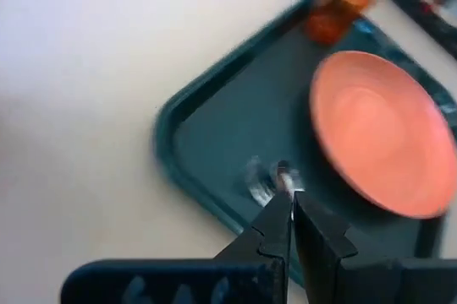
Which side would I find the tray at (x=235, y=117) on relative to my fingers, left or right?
Pretty sure it's left.
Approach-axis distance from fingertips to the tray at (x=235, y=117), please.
Something like 23.9 cm.
